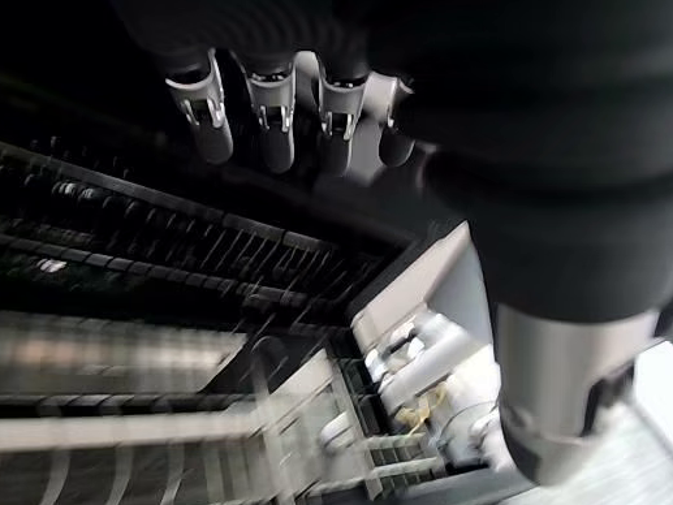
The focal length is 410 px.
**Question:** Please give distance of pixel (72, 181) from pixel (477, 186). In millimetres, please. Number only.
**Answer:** 394

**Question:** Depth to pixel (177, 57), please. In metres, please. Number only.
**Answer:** 0.096

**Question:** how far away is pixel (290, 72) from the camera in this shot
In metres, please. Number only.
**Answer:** 0.147

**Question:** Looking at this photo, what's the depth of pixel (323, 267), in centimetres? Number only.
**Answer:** 54.5

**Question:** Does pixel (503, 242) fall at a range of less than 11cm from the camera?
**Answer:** yes

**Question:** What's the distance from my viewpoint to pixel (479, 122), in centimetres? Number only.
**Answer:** 6.5

